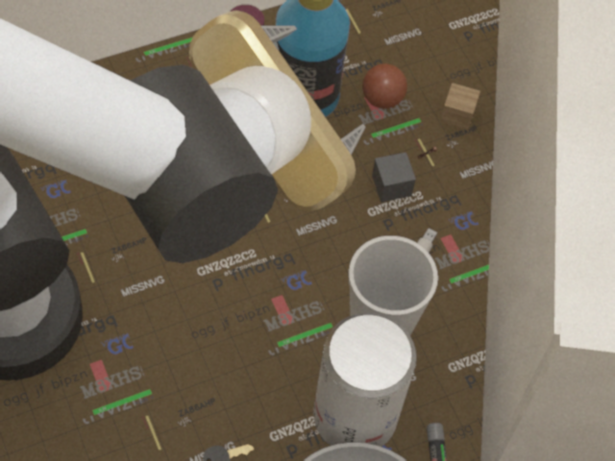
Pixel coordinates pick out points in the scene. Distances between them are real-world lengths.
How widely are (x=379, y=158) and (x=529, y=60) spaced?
0.551ft

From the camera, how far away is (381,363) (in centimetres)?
95.0

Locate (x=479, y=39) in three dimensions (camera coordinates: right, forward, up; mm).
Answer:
(161, 1253, 178)

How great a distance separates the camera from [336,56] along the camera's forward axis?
112.6 cm

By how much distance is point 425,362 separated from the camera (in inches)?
42.77

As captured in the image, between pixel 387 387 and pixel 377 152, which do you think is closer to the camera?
pixel 387 387

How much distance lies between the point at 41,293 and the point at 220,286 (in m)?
0.158

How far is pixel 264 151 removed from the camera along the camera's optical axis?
875mm

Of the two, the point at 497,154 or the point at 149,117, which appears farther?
the point at 497,154

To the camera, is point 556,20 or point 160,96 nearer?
point 160,96

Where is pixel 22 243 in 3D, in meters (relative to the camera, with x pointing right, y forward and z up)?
(-0.192, 0.906, -0.009)

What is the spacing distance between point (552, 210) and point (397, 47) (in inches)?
16.13

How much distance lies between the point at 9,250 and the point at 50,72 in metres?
0.204

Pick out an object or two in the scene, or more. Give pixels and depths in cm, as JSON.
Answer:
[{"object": "block", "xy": [459, 106], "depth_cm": 118.2}, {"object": "cup", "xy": [392, 279], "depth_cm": 106.8}]

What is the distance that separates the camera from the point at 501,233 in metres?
1.086

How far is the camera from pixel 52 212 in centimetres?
113.4

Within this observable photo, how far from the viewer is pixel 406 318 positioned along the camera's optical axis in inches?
39.58

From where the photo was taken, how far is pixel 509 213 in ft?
3.454
